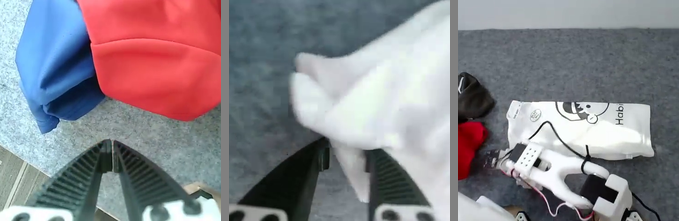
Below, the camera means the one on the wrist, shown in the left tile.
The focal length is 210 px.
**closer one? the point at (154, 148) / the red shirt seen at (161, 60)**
That would be the red shirt seen at (161, 60).

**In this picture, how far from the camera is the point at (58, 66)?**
13.6cm or so.

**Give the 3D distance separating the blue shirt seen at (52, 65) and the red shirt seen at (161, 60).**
About 7.3cm.

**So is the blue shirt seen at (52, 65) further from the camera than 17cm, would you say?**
no

